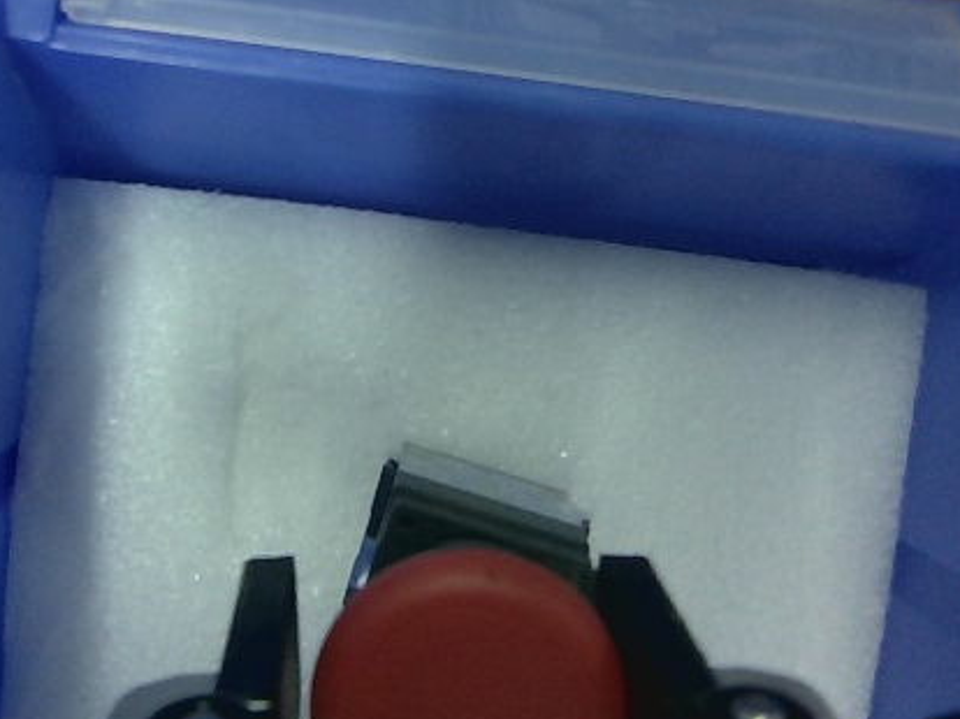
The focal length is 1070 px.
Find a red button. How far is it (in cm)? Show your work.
Position in the image: (471, 673)
Edge pixels: (316, 669), (620, 669)
Span in the image = 620 − 316 = 304 px
Physical span ≈ 3.8 cm
Distance = focal length × physical span / span in the image = 1070 × 3.8 / 304 = 13.4 cm
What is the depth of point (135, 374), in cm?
19.9
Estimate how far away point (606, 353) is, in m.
0.206
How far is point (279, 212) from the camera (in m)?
0.201
